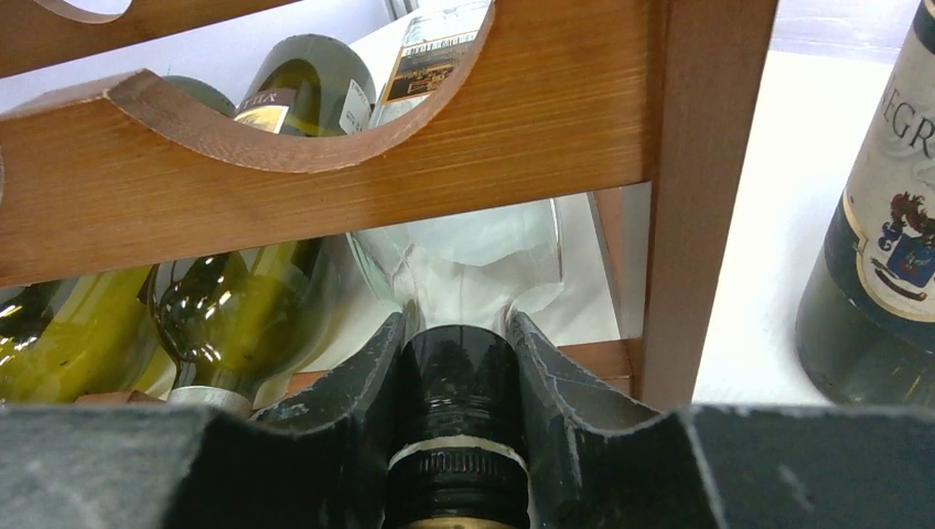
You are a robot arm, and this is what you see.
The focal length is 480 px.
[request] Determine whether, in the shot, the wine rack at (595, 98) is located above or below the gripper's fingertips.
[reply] In the shot, the wine rack at (595, 98) is above the gripper's fingertips.
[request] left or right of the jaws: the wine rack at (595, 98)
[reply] Right, that's it.
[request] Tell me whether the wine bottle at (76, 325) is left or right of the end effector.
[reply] I'm going with left.
